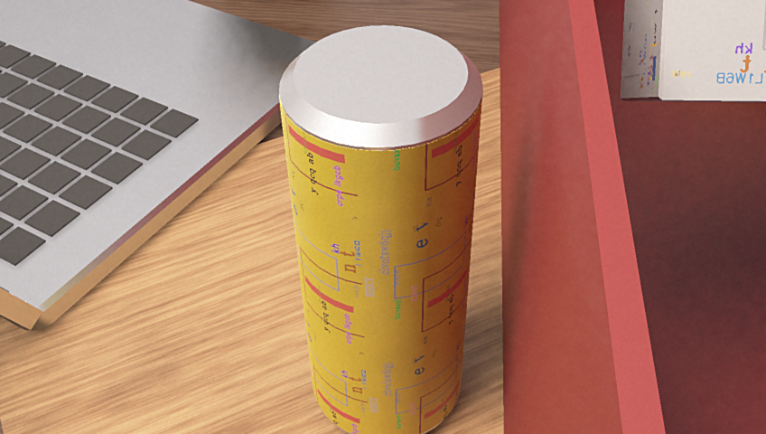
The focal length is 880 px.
1. Estimate the camera's range to the can at pixel 383,221. Answer in millimeters. No need to be exact. Answer in JSON.
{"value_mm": 226}
2. Estimate how far from the lens pixel 244,127 is. Answer in millimeters. No need to be exact. Answer in JSON.
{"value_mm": 412}
3. Quick check: how far is pixel 412,117 from the can at pixel 383,221? Answer in millimeters. No need to be exact. Answer in JSON.
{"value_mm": 30}
4. How much distance separates the camera from pixel 382,344? Answer in millimeters. No need to be exact. Answer in JSON.
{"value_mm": 260}
